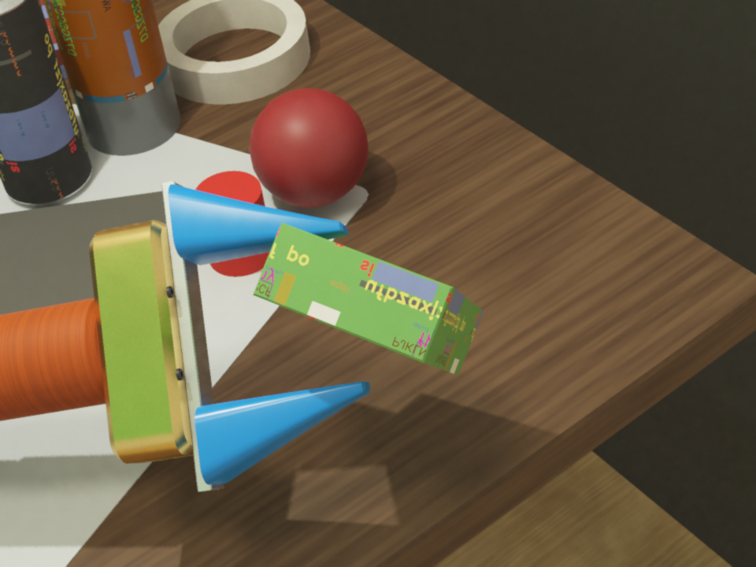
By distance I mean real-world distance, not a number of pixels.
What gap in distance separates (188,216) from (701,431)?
0.752 meters

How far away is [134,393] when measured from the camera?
1.644 ft

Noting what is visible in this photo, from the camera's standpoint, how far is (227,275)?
679mm

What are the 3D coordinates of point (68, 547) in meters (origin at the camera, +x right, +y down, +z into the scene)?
(-0.139, 0.119, 0.560)

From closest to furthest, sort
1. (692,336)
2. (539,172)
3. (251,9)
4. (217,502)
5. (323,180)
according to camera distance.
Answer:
1. (217,502)
2. (692,336)
3. (323,180)
4. (539,172)
5. (251,9)

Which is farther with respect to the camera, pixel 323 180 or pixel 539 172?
pixel 539 172

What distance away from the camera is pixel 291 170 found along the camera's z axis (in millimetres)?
672

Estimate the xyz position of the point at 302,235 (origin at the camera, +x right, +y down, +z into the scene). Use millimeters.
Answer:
(-29, -18, 469)

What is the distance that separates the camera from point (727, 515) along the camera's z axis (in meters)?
1.175

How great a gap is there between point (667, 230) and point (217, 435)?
0.299m

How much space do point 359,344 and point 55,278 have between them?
0.178 m

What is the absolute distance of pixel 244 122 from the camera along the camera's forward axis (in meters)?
0.782

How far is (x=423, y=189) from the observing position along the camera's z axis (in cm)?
71.9

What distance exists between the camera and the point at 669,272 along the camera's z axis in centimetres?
65.2

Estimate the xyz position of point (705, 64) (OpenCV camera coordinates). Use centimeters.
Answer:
(23.7, -15.9, 90.1)

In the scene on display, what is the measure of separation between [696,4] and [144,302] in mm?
532

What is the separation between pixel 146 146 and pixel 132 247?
269 millimetres

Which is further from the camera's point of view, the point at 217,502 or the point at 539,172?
the point at 539,172

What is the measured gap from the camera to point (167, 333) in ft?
1.652

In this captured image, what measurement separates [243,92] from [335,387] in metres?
0.346

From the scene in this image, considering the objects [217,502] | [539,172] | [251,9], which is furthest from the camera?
[251,9]

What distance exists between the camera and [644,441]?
4.038 ft

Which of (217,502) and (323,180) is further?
(323,180)
